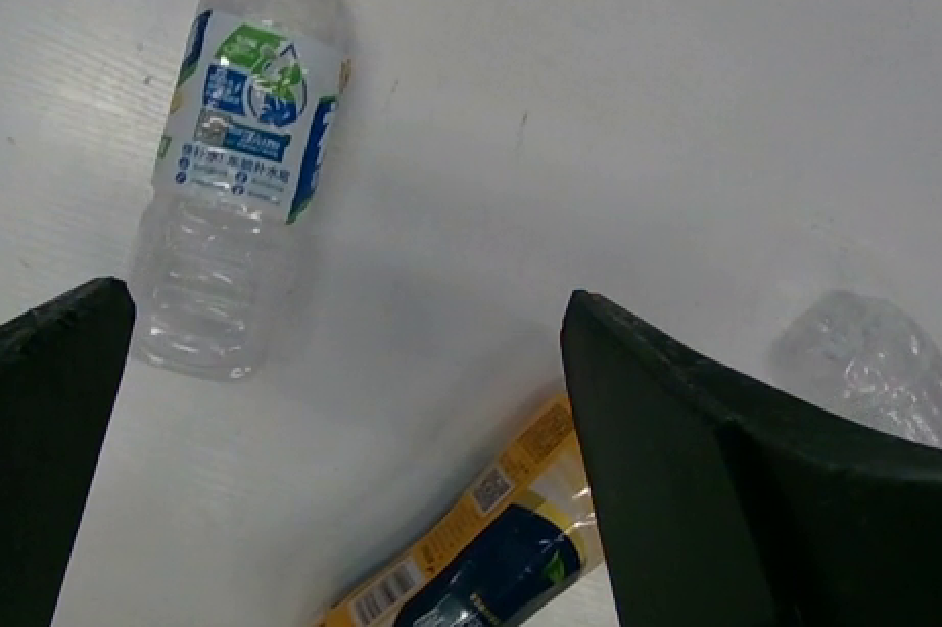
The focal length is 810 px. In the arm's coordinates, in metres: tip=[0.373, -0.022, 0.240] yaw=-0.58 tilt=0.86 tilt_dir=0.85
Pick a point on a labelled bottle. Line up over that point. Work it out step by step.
Labelled bottle: at (264, 64)
Spot straight below the gripper: (295, 239)
Gap right in the picture ≈ -0.012 m
Gap up in the picture ≈ 0.066 m
Picture right, in the arm's axes = (cos(yaw), sin(yaw)) = (cos(-0.58), sin(-0.58)) = (0.836, -0.548)
Picture up, in the arm's axes = (-sin(yaw), cos(yaw)) = (0.548, 0.836)
Move = gap right × picture right + gap up × picture up = -0.012 × (0.836, -0.548) + 0.066 × (0.548, 0.836) = (0.026, 0.062) m
New position = tip + move = (0.373, -0.022) + (0.026, 0.062) = (0.399, 0.040) m
Length of the move = √(0.026² + 0.062²) = 0.067 m
Lined up before the move (within 0.02 m)? 0.067 ≥ 0.02, so no
